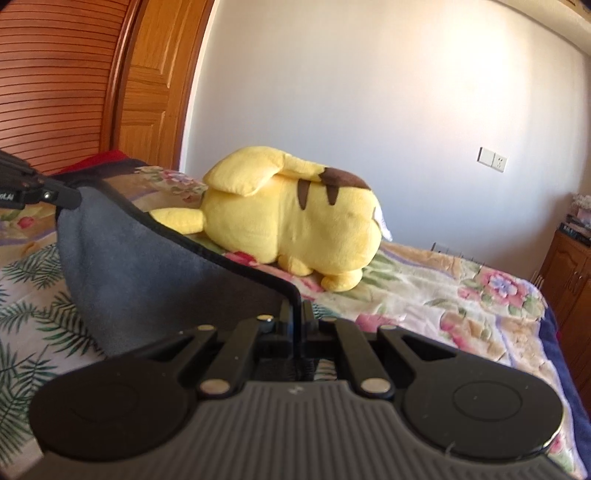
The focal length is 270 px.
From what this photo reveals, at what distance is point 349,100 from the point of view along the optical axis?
4.351 ft

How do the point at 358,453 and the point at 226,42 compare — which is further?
the point at 226,42

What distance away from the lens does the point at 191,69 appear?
1.487 meters

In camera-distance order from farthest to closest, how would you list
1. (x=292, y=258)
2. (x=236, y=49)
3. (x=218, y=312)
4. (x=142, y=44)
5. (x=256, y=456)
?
(x=236, y=49) > (x=142, y=44) > (x=292, y=258) > (x=218, y=312) > (x=256, y=456)

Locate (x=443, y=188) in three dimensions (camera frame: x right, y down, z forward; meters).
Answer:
(0.781, -0.294, 1.293)

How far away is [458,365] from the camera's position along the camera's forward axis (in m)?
0.058

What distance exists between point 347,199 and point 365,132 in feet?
3.400

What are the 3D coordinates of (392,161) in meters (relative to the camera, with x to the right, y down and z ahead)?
(0.507, -0.433, 1.356)

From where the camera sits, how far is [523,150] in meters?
1.041

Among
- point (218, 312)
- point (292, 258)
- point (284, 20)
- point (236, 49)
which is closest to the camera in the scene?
point (218, 312)

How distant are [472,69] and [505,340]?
137.5 centimetres

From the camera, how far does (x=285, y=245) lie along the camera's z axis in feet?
1.729

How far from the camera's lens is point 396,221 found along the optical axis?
144.8 centimetres

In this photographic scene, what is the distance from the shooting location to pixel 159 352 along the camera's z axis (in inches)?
2.72

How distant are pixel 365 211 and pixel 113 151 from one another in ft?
2.749

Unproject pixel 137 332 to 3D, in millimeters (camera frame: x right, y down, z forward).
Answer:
(-118, 66, 170)

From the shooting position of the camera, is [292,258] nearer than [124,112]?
Yes

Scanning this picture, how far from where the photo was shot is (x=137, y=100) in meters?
1.216

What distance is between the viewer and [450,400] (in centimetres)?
4.6

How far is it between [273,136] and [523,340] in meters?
1.551

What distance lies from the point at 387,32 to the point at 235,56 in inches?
37.52

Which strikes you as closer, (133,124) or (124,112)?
(124,112)

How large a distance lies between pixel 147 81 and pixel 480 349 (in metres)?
1.868
